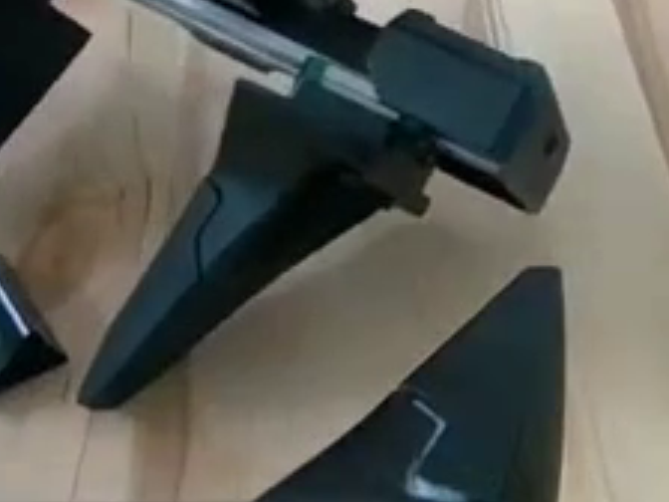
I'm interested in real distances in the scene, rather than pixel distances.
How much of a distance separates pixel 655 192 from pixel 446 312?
71 millimetres

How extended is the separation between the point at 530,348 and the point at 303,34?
0.449 ft

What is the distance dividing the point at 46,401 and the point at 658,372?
0.440ft

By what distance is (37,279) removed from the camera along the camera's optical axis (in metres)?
0.246

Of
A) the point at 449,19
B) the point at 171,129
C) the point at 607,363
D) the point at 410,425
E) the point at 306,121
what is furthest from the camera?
the point at 449,19

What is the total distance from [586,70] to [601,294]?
86mm

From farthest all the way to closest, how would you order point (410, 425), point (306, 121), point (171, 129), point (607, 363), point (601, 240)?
point (171, 129) > point (601, 240) > point (607, 363) > point (306, 121) > point (410, 425)

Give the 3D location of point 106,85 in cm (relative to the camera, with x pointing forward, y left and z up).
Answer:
(28.8, 6.2, 4.7)

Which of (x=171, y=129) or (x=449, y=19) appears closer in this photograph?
(x=171, y=129)

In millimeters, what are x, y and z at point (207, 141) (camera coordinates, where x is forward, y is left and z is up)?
(273, 33, 30)

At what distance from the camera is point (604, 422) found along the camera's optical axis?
8.48 inches

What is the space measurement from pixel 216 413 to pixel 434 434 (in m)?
0.157

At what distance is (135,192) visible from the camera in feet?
0.860

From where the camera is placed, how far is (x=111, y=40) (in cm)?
30.0

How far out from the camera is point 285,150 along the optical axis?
206mm

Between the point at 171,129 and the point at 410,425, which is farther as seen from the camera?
the point at 171,129

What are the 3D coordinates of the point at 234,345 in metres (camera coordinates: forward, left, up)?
(0.233, 0.021, -0.021)

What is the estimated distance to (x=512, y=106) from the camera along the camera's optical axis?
18.6 centimetres

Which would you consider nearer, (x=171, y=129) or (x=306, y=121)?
(x=306, y=121)

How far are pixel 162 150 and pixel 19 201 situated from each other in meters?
0.036

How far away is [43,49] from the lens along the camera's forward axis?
247 mm

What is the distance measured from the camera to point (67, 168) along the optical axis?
26.8 centimetres

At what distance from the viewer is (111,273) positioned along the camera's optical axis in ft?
0.809
